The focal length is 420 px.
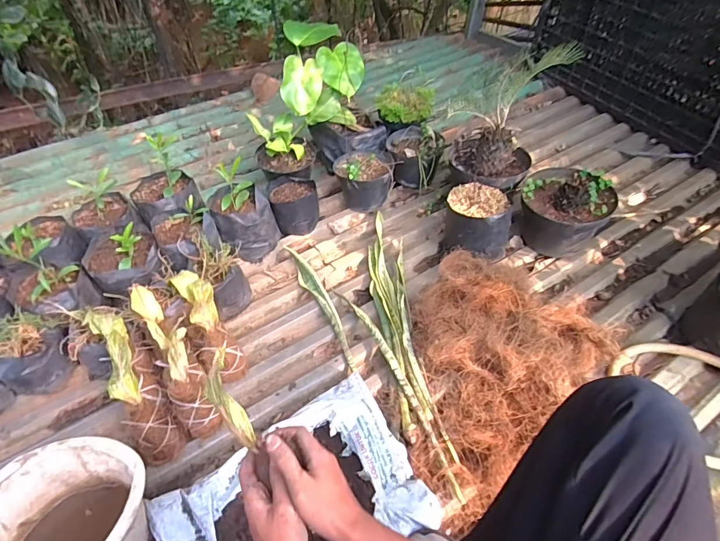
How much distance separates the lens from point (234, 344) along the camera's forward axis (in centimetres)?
86.9

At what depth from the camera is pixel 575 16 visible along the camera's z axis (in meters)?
1.543

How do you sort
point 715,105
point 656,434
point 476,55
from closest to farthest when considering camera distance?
point 656,434 → point 715,105 → point 476,55

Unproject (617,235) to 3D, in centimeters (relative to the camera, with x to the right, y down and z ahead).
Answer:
(67.9, -9.1, 112.0)

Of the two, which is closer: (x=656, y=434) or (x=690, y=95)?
(x=656, y=434)

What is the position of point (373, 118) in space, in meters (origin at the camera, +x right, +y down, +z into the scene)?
(0.043, -0.472, 1.321)

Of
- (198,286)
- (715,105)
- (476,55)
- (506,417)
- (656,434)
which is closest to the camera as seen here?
(656,434)

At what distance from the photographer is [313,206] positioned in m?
1.141

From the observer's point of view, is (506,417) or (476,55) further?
(476,55)

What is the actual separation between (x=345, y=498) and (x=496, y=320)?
49.2 centimetres

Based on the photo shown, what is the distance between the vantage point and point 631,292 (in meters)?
1.001

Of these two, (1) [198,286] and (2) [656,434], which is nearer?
(2) [656,434]

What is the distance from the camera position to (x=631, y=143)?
1487mm

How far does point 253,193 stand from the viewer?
109.4 cm

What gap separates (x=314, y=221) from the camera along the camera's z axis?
1.176m

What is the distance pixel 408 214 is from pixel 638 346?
25.43 inches

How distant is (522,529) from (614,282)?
0.772 m

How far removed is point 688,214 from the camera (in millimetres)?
1187

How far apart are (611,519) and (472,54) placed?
1.924 metres

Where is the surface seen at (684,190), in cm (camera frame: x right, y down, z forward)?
(97.2, -24.0, 127.2)

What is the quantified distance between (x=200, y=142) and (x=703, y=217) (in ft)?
5.162

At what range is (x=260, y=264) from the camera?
112.3cm

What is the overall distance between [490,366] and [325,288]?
448 mm
